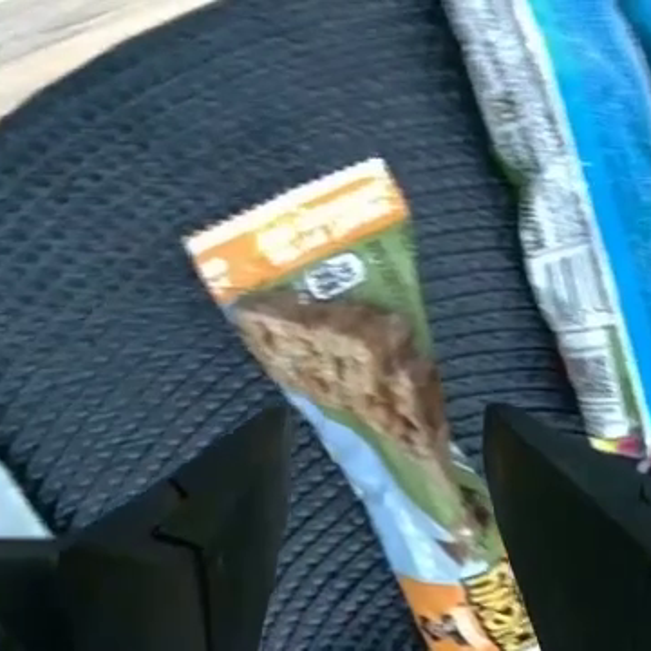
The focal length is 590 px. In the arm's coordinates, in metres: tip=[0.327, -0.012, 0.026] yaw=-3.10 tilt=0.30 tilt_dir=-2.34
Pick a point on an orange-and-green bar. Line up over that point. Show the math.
Orange-and-green bar: at (344, 344)
Going straight down, the gripper lands at: (362, 401)
Error right in the image ≈ -0.003 m
Error up in the image ≈ 0.013 m
Image right, in the arm's axes = (cos(yaw), sin(yaw)) = (cos(-3.10), sin(-3.10)) = (-0.999, -0.042)
Image up, in the arm's axes = (-sin(yaw), cos(yaw)) = (0.042, -0.999)
Move = error right × image right + error up × image up = -0.003 × (-0.999, -0.042) + 0.013 × (0.042, -0.999) = (0.004, -0.013) m
Target = tip + move = (0.327, -0.012) + (0.004, -0.013) = (0.331, -0.025) m
Length of the move = √(0.004² + (-0.013)²) = 0.014 m
Lined up before the move (within 0.02 m)? 0.014 < 0.02, so yes
